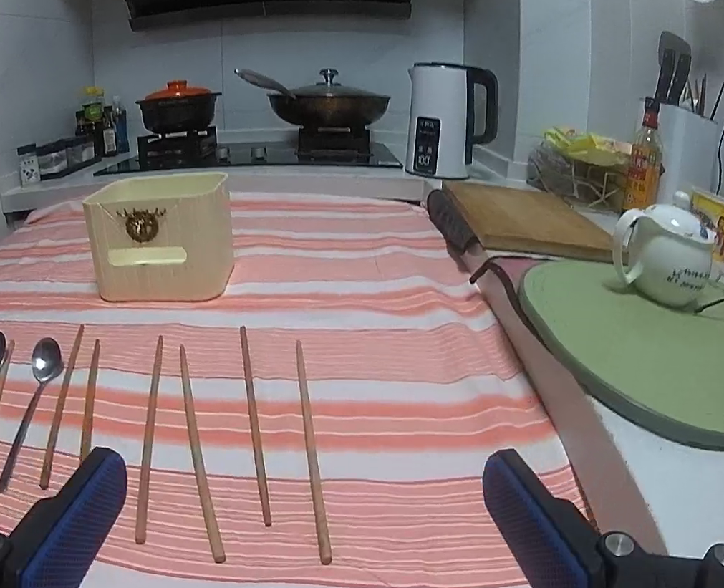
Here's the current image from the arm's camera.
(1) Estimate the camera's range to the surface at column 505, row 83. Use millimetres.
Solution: 981
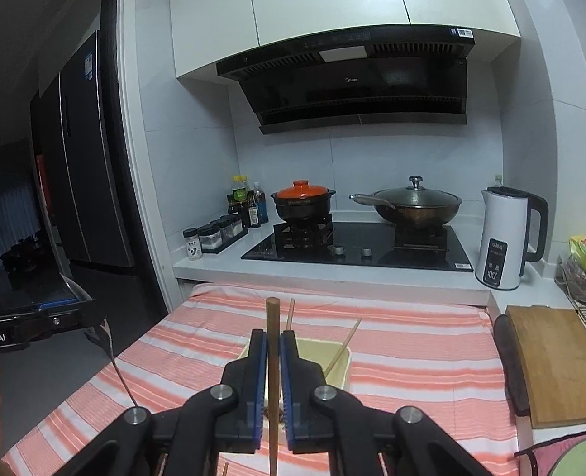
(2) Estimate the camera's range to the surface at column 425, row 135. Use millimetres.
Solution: 1061
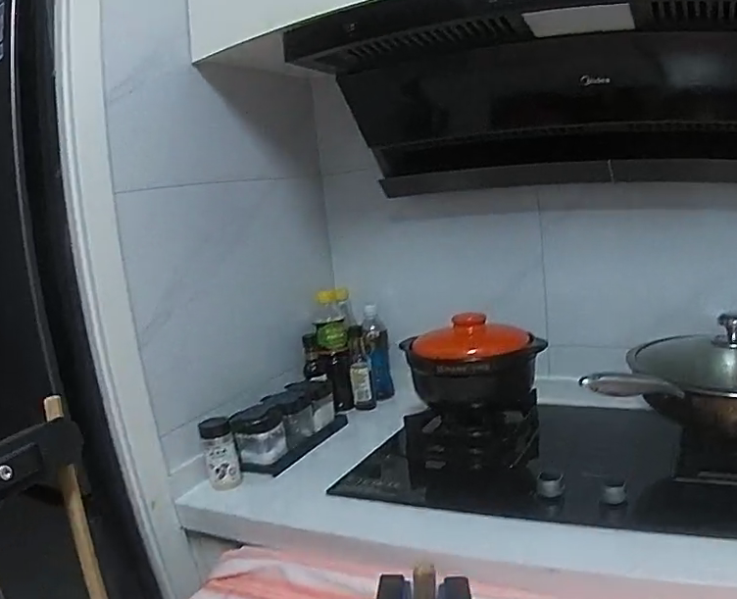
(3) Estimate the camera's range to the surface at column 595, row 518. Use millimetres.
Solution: 693
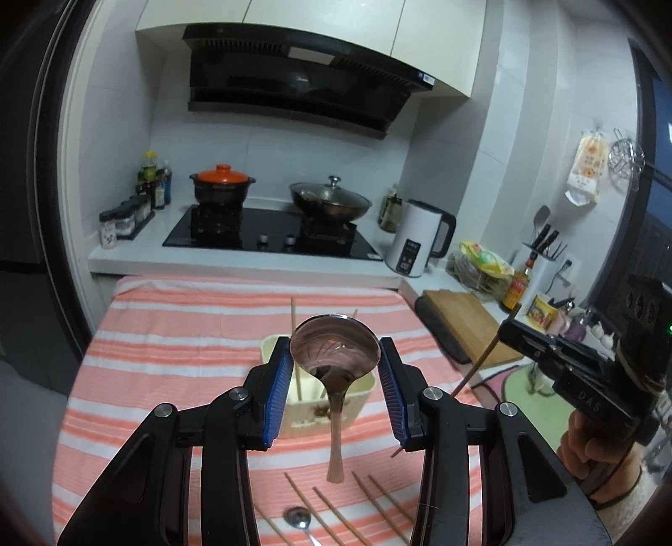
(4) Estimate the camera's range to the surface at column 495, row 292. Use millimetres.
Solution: 868
